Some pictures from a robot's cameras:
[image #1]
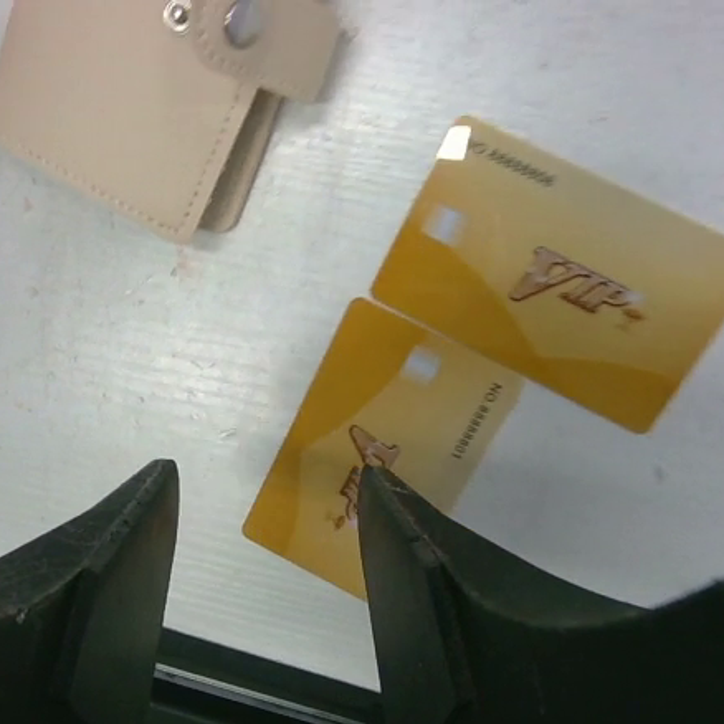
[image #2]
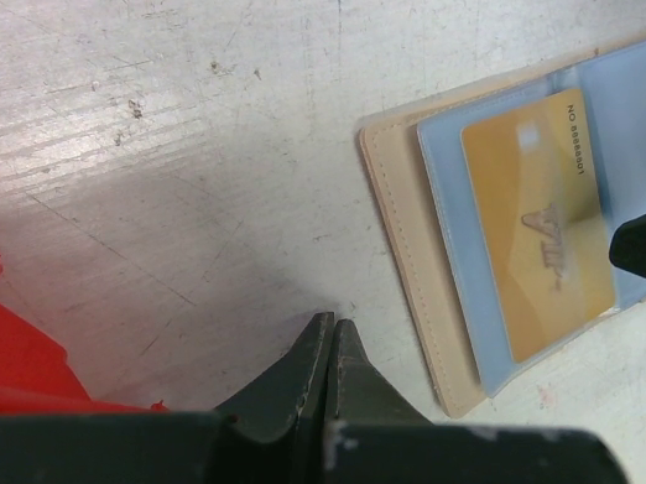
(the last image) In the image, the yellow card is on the right.
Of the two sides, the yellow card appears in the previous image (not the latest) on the right.
